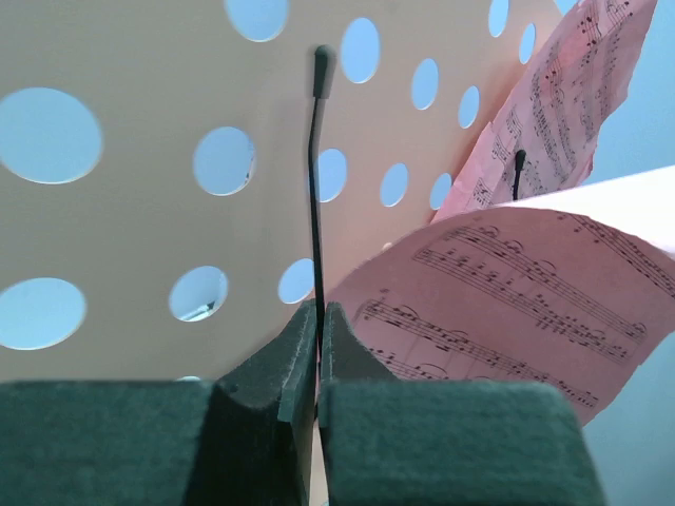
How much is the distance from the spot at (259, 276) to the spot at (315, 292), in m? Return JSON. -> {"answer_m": 0.026}
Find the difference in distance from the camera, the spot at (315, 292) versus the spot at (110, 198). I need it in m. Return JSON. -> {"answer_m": 0.065}
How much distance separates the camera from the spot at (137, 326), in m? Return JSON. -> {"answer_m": 0.116}
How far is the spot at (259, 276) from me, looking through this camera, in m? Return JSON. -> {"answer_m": 0.145}
